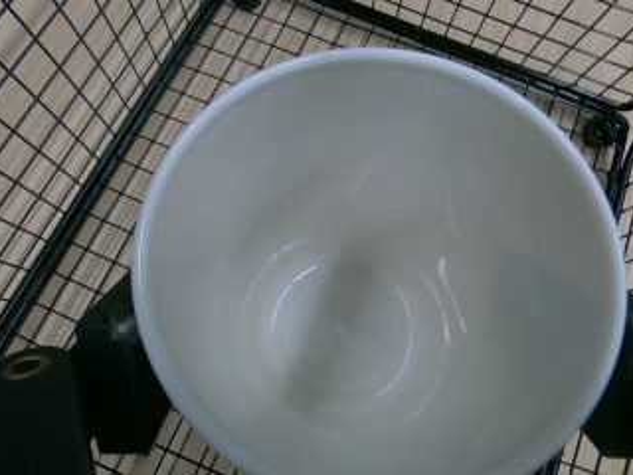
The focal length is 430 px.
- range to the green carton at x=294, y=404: green carton not visible
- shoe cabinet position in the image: shoe cabinet not visible
